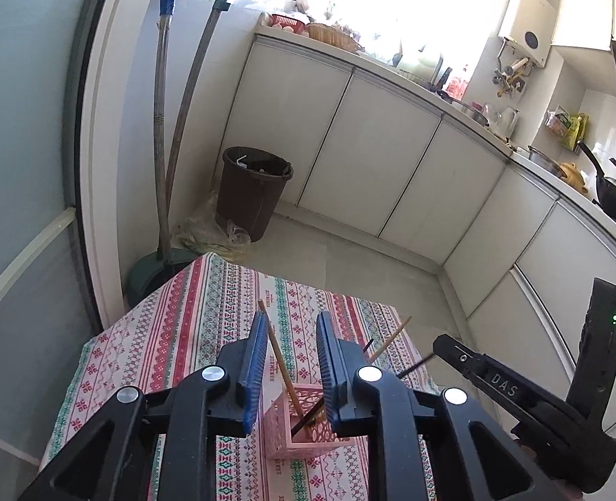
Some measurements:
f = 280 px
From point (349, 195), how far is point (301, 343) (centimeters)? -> 84.0 cm
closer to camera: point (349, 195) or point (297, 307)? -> Point (297, 307)
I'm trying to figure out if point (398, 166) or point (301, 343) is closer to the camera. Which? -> Point (301, 343)
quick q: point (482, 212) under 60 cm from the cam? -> No
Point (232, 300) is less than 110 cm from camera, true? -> Yes
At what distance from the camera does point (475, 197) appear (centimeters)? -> 110.4 cm
